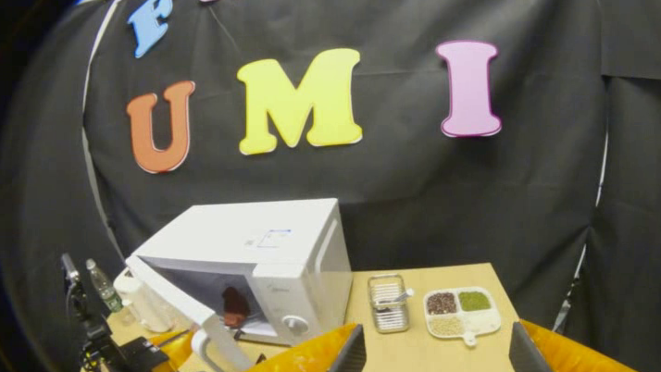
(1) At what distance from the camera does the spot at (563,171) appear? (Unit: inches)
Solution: 26.7 in
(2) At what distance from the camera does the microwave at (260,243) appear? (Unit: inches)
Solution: 19.9 in
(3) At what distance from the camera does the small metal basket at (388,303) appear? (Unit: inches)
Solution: 21.9 in
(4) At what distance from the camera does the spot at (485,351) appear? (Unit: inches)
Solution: 15.9 in
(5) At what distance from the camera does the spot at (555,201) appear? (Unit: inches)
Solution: 27.8 in
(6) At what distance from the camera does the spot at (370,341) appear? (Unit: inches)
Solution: 20.1 in
